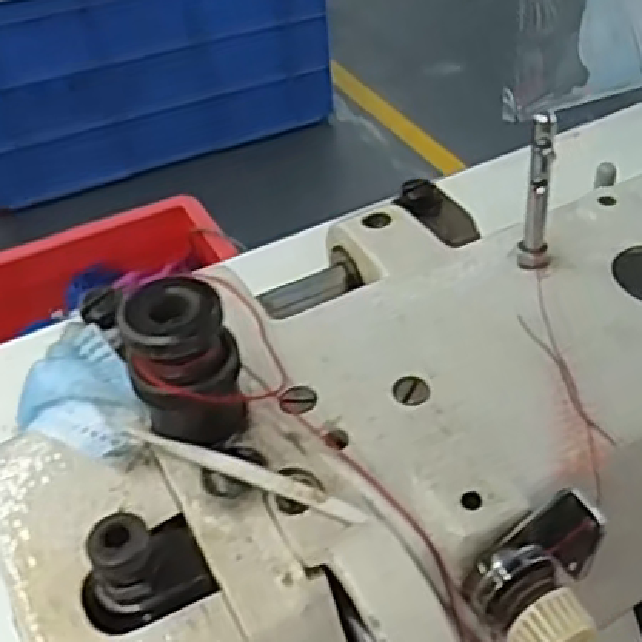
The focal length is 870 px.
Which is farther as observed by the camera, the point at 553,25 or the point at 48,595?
the point at 553,25

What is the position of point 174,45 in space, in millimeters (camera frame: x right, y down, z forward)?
(-330, -633, 2057)

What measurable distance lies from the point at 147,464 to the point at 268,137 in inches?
83.93

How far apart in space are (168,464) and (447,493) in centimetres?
5.1

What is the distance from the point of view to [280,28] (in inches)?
84.23

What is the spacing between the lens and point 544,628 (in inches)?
5.72

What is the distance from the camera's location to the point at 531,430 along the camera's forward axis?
16.9 centimetres

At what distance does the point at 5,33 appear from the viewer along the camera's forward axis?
73.20 inches

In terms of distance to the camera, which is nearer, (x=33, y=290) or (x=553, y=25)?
(x=553, y=25)

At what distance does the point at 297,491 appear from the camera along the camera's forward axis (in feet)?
0.513

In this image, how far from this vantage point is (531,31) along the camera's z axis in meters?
0.548

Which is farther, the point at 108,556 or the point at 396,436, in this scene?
the point at 396,436

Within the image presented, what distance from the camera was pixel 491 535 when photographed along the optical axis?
155 millimetres

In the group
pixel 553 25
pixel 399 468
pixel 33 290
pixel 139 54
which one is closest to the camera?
pixel 399 468

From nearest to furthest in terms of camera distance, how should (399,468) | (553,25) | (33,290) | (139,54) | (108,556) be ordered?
(108,556) → (399,468) → (553,25) → (33,290) → (139,54)

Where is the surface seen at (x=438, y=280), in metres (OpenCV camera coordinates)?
(0.028, -0.009, 0.204)

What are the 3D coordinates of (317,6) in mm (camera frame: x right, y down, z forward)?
(-5, -773, 2151)

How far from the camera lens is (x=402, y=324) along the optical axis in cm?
19.1

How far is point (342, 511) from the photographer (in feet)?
0.507

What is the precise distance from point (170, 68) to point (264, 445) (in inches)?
79.80

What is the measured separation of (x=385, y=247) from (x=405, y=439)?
6.7cm

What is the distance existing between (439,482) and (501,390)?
0.084 feet

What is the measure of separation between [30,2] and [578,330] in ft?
6.290
